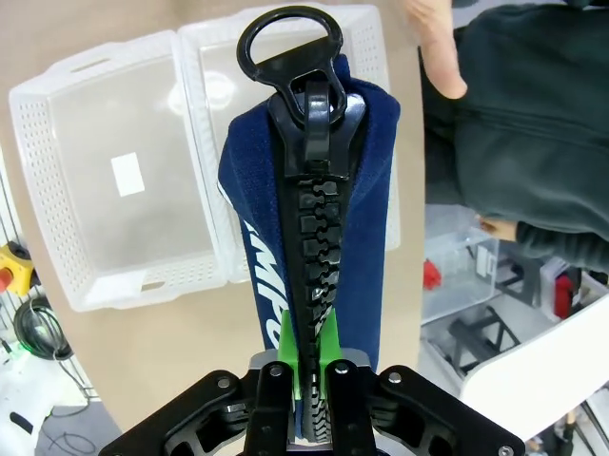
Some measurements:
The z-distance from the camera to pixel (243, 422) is 9.9 cm.
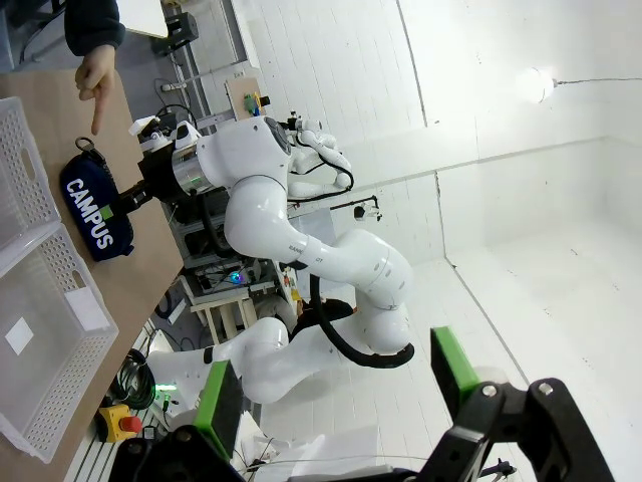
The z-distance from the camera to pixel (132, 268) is 75.3 cm.
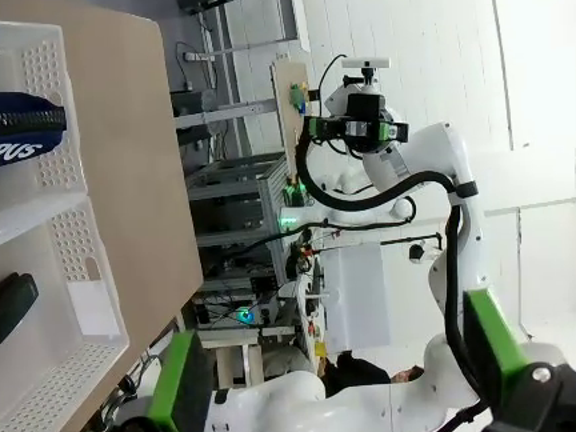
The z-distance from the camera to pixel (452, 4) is 339.0 cm.
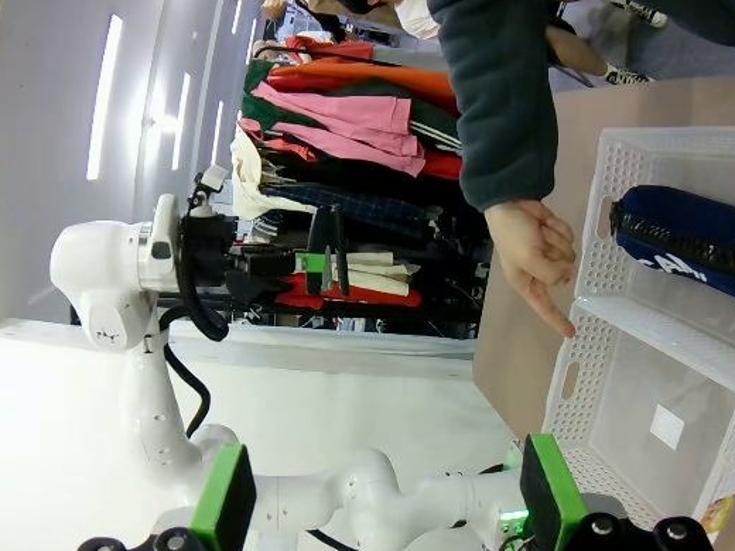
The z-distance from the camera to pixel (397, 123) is 179.1 cm.
